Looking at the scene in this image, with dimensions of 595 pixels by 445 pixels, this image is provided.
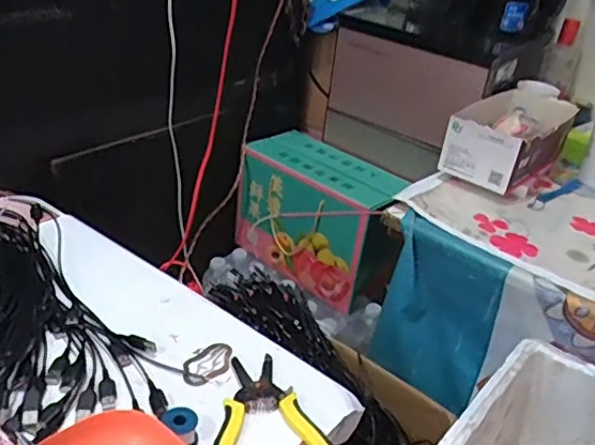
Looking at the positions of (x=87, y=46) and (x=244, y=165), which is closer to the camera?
(x=87, y=46)

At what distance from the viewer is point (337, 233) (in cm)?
107.4

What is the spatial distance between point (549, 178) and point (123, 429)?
82.3 cm

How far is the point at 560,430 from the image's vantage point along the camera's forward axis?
2.692ft

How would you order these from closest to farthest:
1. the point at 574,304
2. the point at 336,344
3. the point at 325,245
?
the point at 574,304
the point at 336,344
the point at 325,245

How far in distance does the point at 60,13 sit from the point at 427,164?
0.655 metres

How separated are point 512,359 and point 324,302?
1.446 ft

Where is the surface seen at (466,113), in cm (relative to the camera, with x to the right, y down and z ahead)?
(27.9, -18.0, 99.4)

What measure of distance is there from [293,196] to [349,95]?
0.220m

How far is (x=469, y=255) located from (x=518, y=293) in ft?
0.264

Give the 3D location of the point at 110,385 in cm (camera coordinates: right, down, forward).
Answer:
(-17.5, 15.3, 56.3)

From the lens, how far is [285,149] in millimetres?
1181

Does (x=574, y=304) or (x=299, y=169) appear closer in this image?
(x=574, y=304)

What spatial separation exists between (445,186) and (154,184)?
0.488 metres

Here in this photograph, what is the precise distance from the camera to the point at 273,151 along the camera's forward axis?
3.850 feet

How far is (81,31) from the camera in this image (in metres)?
0.887

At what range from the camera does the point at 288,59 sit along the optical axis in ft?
3.822

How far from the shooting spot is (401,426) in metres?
0.960

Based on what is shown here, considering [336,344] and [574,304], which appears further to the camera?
[336,344]

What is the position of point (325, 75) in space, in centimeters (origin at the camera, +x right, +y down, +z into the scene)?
(5.5, -28.6, 116.7)

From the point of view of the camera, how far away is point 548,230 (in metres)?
0.889

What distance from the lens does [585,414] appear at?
78.9cm

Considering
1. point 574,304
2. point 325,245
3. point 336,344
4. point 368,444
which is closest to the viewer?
point 574,304
